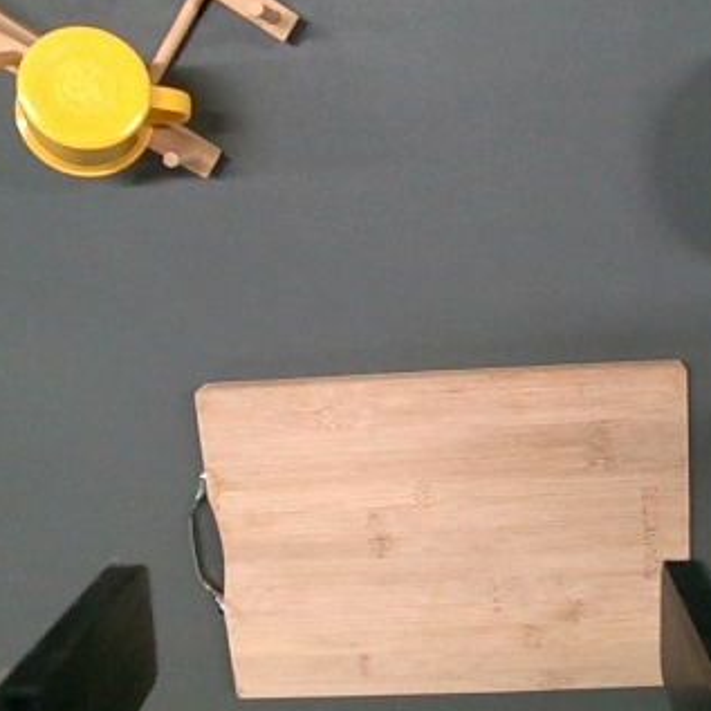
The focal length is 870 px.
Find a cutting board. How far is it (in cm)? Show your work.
Location: (454, 528)
Opposite edges: (223, 544), (687, 521)
Span in pixels = sqrt((687 - 223)^2 + (544 - 521)^2) = 465 px
Physical span ≈ 32.3 cm
Depth = focal length * physical span / span in pixels = 870 * 32.3 / 465 = 60.4 cm
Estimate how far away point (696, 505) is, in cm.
60.2
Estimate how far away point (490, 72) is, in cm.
55.2
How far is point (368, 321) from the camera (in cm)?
58.7
